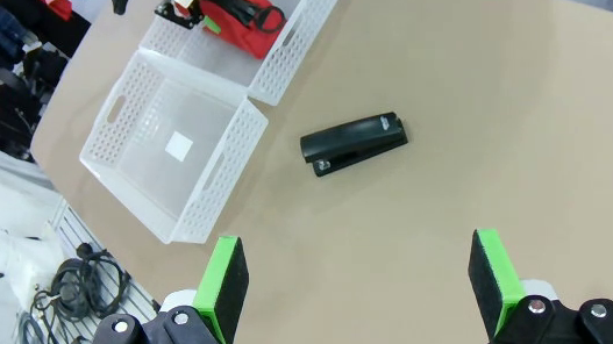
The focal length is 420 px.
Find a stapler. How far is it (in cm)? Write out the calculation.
Location: (354, 143)
Edges: (305, 158), (403, 126)
Apparent size = √((403 − 305)² + (158 − 126)²) = 103 px
Actual size ≈ 11.5 cm
Distance from the camera = focal length × actual size ÷ apparent size = 420 × 11.5 ÷ 103 = 46.9 cm
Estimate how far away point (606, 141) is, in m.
0.400
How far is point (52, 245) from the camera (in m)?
0.832
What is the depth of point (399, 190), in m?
0.468
